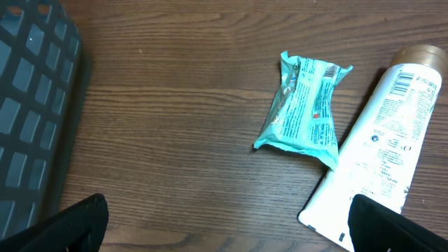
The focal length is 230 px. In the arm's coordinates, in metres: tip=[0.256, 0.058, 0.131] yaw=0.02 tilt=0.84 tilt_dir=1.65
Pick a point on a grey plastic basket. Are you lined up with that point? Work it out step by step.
Grey plastic basket: pixel (39, 35)
Where the gripper would land if lowered straight down: (232, 213)
Gap right in the image: about -0.165 m
Gap up in the image: about 0.142 m
Image right, in the arm's axes = (cos(yaw), sin(yaw)) = (cos(0.02), sin(0.02)) = (1.000, 0.020)
Image up, in the arm's axes = (-sin(yaw), cos(yaw)) = (-0.020, 1.000)
Move = gap right * image right + gap up * image up = -0.165 * (1.000, 0.020) + 0.142 * (-0.020, 1.000) = (-0.168, 0.139) m
Goal = tip + move = (0.256, 0.058) + (-0.168, 0.139) = (0.088, 0.197) m
Length of the move = sqrt((-0.168)^2 + 0.139^2) = 0.218 m
Lined up (within 0.02 m)? 0.218 >= 0.02, so no
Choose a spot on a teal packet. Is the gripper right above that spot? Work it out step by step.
Teal packet: pixel (297, 130)
Where the gripper would land if lowered straight down: (232, 213)
Gap right in the image: about 0.065 m
Gap up in the image: about 0.075 m
Image right, in the arm's axes = (cos(yaw), sin(yaw)) = (cos(0.02), sin(0.02)) = (1.000, 0.020)
Image up, in the arm's axes = (-sin(yaw), cos(yaw)) = (-0.020, 1.000)
Move = gap right * image right + gap up * image up = 0.065 * (1.000, 0.020) + 0.075 * (-0.020, 1.000) = (0.064, 0.076) m
Goal = tip + move = (0.256, 0.058) + (0.064, 0.076) = (0.320, 0.134) m
Length of the move = sqrt(0.064^2 + 0.076^2) = 0.099 m
Lined up (within 0.02 m)? 0.099 >= 0.02, so no
